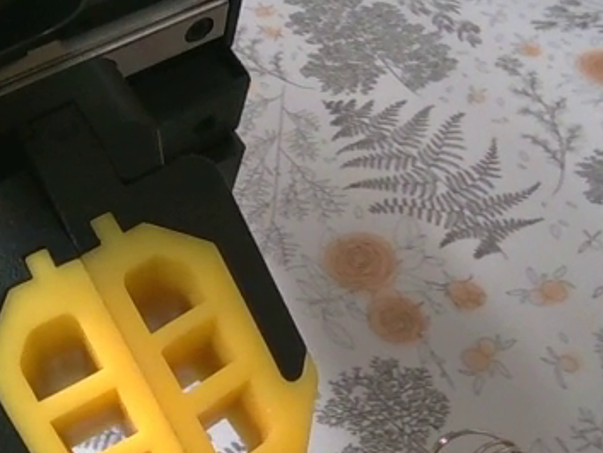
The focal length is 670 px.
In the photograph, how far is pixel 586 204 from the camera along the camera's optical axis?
0.400 m

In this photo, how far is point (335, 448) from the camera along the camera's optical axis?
300mm

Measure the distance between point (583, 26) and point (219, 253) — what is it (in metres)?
0.483

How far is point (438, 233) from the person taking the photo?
1.264 feet

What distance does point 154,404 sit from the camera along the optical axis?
0.097 metres

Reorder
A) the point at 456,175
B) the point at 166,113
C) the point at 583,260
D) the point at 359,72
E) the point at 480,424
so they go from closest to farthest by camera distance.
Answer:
the point at 166,113
the point at 480,424
the point at 583,260
the point at 456,175
the point at 359,72

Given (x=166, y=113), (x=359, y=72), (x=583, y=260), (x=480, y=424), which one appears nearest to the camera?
(x=166, y=113)

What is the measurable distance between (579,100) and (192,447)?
426mm

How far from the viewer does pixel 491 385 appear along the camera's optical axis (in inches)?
12.68

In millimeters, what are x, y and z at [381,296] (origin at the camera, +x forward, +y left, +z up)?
(356, -41, -37)

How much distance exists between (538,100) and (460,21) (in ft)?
0.329

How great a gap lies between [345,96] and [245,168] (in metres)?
0.094

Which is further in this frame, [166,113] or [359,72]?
[359,72]

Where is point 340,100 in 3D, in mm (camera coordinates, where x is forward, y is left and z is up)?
(464, -25, 84)

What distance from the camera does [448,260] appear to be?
372 millimetres

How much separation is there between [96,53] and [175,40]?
0.055ft

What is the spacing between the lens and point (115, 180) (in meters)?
0.102

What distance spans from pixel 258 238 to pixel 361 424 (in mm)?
125

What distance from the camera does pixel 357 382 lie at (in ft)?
1.058

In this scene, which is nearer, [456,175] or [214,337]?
[214,337]

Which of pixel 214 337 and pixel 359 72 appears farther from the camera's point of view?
pixel 359 72

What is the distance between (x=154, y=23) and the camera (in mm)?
119

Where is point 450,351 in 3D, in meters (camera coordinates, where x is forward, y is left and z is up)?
(0.335, -0.072, -0.062)
